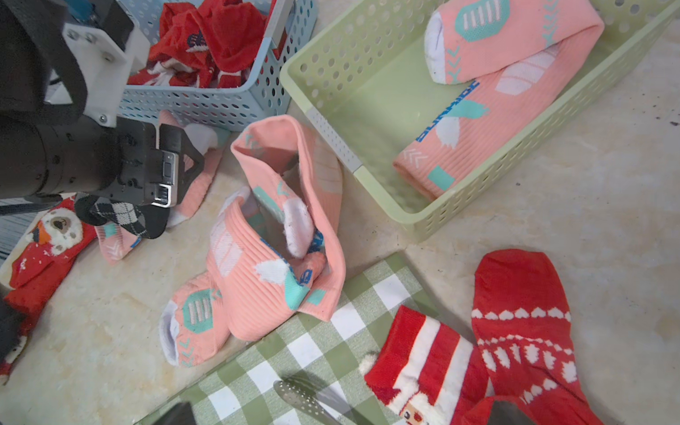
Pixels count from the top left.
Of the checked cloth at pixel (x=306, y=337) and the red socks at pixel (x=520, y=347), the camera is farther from the checked cloth.
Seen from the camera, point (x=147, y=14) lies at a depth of 47.8 centimetres.
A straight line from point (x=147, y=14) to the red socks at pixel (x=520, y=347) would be 62.1 centimetres long.
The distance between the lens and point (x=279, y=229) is 29.7 centimetres.
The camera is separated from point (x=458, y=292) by 26.1 centimetres.
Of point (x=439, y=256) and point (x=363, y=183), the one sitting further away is point (x=439, y=256).
